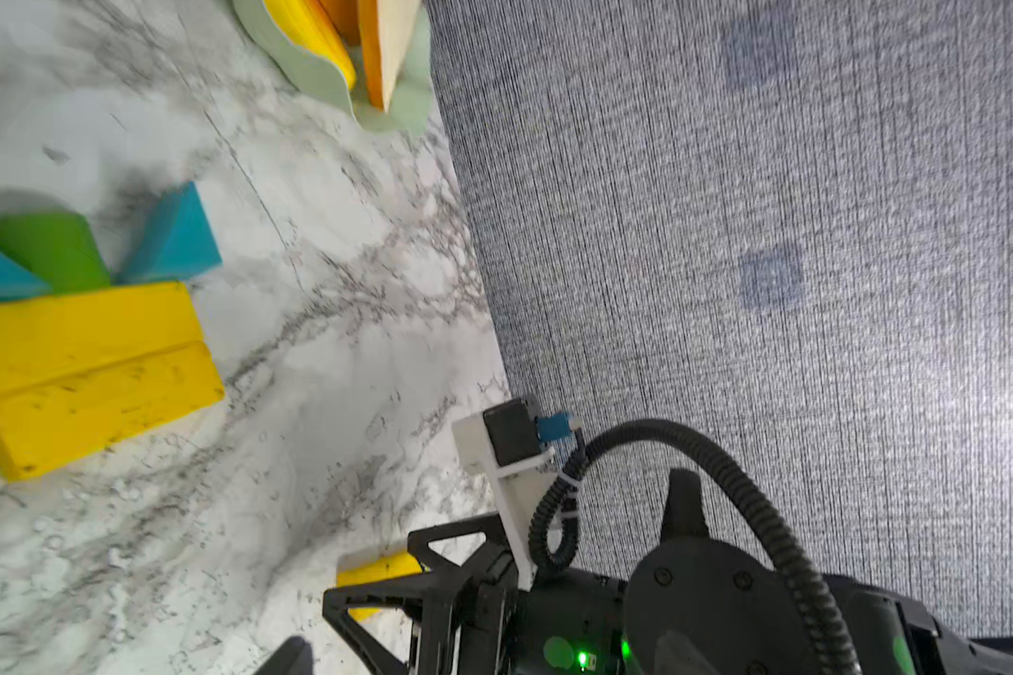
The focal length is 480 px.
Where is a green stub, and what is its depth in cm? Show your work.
Pixel: (47, 240)
Edges: (43, 213), (49, 283)
Apparent size = √((49 - 43)² + (283 - 213)²) = 70 px
Physical size ≈ 2.6 cm
Distance = focal length × physical size / apparent size = 480 × 2.6 / 70 = 17.8 cm
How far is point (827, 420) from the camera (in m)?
0.564
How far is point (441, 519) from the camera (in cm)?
45.0
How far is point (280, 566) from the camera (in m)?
0.279
